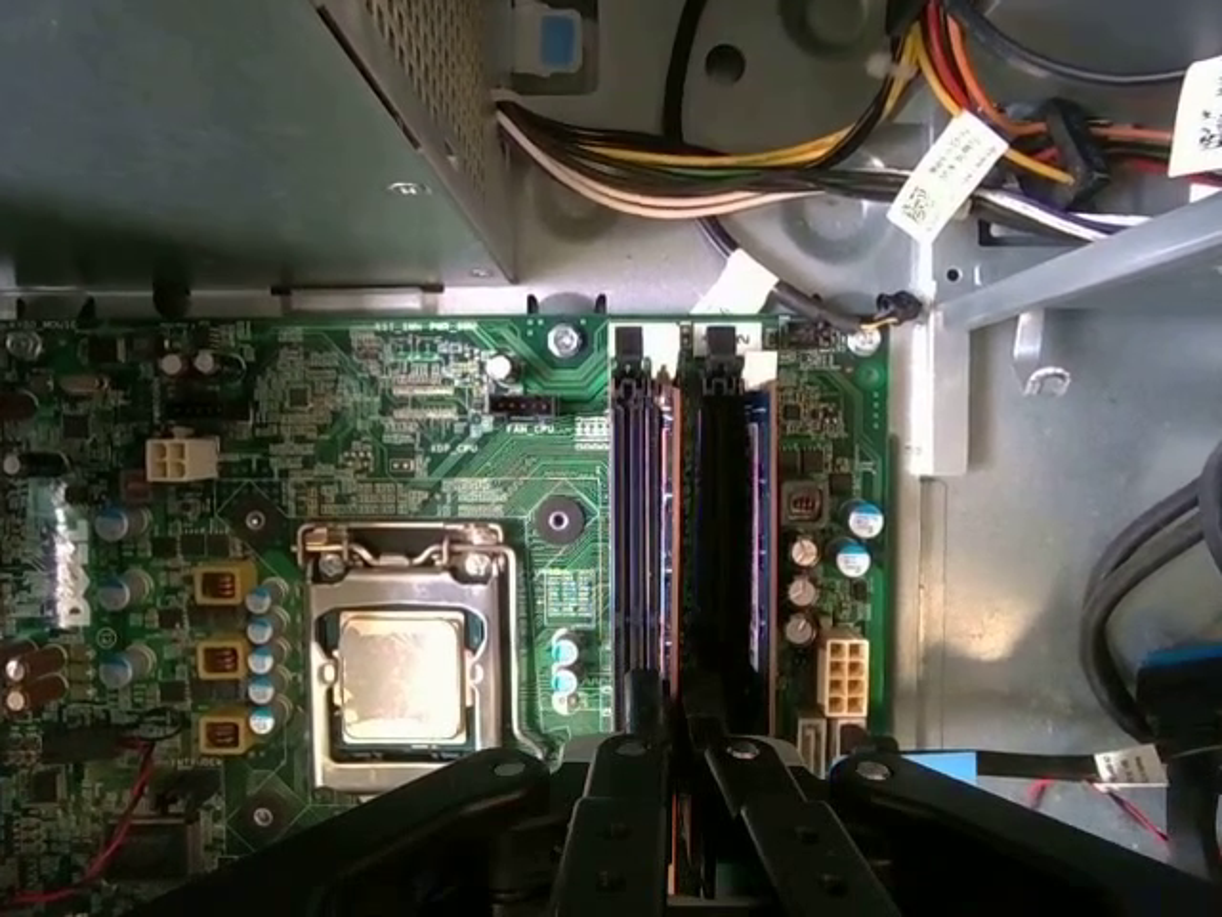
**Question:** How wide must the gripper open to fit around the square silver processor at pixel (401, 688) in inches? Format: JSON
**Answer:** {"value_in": 1.2}

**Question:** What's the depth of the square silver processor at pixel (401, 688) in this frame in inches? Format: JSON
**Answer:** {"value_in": 7.2}

